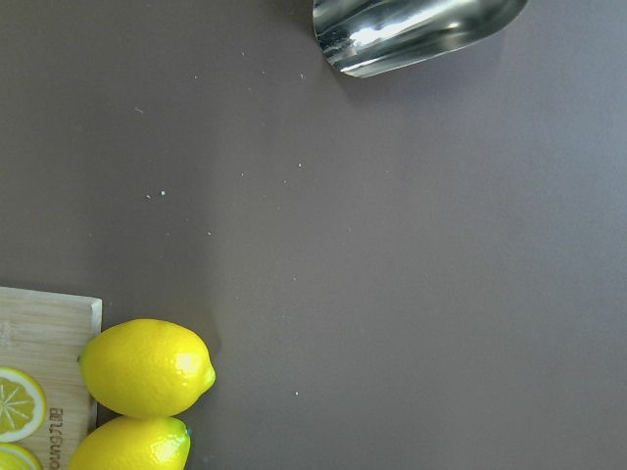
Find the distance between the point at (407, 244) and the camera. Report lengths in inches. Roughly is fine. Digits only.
14
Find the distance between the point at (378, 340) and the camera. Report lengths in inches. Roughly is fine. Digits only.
14
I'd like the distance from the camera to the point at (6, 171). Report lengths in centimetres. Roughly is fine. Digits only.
33
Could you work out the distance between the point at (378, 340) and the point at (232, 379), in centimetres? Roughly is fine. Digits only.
12
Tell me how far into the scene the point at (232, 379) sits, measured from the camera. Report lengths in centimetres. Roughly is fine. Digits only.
36
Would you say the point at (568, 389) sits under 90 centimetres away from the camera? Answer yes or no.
yes
